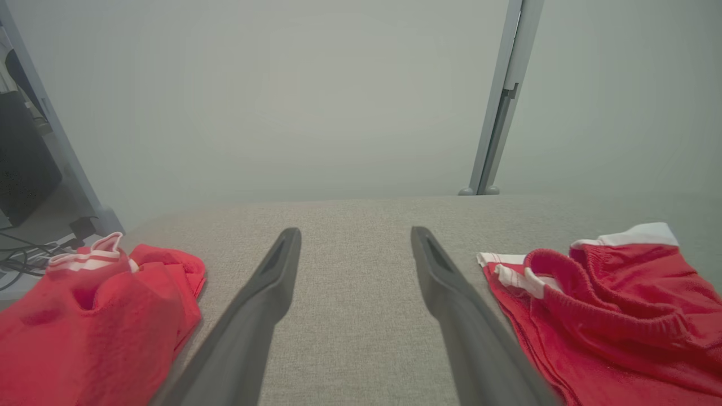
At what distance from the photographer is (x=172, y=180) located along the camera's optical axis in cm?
65.3

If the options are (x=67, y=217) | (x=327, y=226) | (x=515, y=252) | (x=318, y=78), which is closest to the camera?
(x=515, y=252)

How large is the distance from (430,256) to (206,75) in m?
0.630

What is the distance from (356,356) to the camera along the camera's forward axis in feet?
0.669

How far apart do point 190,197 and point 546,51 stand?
0.885 m

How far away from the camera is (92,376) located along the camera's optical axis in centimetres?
13.7

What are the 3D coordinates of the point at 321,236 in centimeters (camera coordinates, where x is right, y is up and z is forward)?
(-4.6, -4.9, 33.7)

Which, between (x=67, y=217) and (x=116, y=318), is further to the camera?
(x=67, y=217)

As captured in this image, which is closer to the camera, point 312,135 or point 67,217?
point 312,135

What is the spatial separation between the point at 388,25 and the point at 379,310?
1.749ft

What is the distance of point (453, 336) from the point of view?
0.220 ft

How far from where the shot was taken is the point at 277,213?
39.6cm

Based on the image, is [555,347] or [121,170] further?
[121,170]

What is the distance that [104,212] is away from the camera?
0.674 metres

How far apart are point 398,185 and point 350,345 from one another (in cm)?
53.5

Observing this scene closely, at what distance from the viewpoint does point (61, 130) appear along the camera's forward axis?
1.850ft

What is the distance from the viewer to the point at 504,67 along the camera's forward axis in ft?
1.979

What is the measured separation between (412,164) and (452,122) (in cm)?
13.6

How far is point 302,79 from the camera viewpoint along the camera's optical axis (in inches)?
22.65

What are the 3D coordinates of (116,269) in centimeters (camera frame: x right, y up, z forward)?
(-18.0, -5.4, 19.9)

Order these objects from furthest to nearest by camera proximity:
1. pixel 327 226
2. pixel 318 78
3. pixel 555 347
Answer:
pixel 318 78 → pixel 327 226 → pixel 555 347

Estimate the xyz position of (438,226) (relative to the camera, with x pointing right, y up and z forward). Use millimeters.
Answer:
(100, -39, 355)

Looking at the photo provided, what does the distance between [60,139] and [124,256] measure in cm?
59.2
